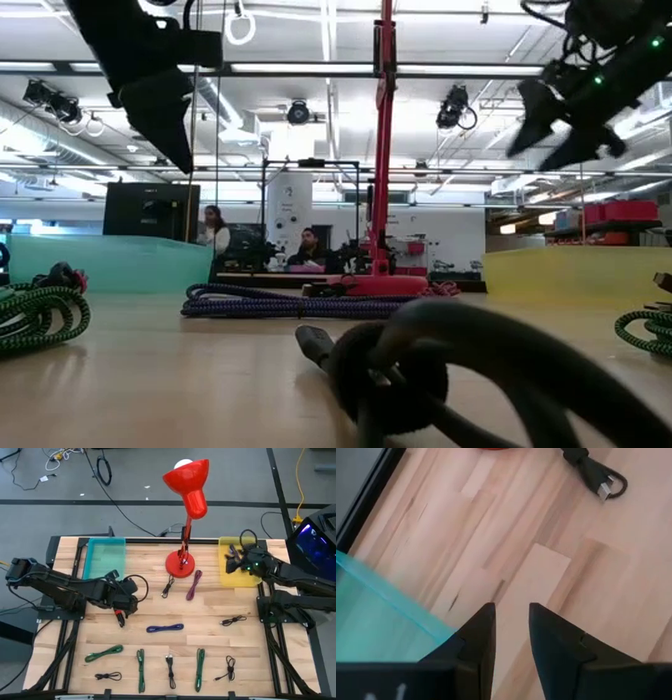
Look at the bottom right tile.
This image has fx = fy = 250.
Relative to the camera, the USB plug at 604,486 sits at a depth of 9.0 inches.
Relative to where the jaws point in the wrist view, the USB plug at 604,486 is 2.1 inches up.
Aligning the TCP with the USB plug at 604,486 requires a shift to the right.
